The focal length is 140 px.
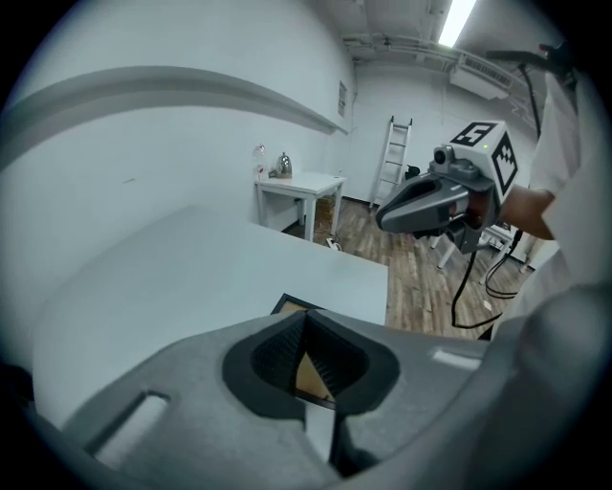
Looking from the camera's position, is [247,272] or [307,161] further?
[307,161]

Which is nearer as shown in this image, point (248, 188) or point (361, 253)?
point (248, 188)

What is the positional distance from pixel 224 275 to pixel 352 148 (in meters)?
3.537

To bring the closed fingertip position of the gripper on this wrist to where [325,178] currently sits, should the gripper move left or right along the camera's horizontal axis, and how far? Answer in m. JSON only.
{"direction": "right", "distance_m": 0.176}

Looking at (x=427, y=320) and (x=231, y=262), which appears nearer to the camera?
(x=231, y=262)

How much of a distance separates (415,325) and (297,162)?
6.473 feet

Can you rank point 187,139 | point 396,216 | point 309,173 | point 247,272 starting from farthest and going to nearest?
point 309,173, point 187,139, point 247,272, point 396,216

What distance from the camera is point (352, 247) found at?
5.602 feet

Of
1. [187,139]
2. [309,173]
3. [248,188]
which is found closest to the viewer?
[187,139]

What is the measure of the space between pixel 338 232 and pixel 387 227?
189.7 cm

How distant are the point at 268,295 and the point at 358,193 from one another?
3.493 meters

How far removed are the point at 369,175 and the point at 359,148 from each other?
649mm

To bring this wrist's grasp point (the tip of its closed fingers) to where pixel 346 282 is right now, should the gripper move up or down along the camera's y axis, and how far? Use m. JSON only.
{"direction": "down", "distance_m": 0.041}

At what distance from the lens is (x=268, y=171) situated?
1212 millimetres

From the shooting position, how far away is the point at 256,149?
1.001 m

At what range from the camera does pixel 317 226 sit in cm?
206.5

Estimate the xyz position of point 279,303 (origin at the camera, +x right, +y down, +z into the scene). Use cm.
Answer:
(-5.2, 12.0, 25.7)

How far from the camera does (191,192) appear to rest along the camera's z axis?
0.691 metres

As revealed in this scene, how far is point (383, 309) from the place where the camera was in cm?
25.1

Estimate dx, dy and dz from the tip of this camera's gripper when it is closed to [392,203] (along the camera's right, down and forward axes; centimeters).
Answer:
(9.1, -9.7, 4.0)

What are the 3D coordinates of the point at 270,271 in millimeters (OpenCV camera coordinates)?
(-87, 72, 328)

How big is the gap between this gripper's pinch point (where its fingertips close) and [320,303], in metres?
0.169

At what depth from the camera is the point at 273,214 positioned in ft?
4.970

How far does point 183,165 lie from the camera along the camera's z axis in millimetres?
586

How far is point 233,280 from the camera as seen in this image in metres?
0.294

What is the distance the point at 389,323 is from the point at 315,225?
5.072 ft

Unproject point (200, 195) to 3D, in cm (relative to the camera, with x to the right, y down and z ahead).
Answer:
(-65.9, -27.8, 74.8)
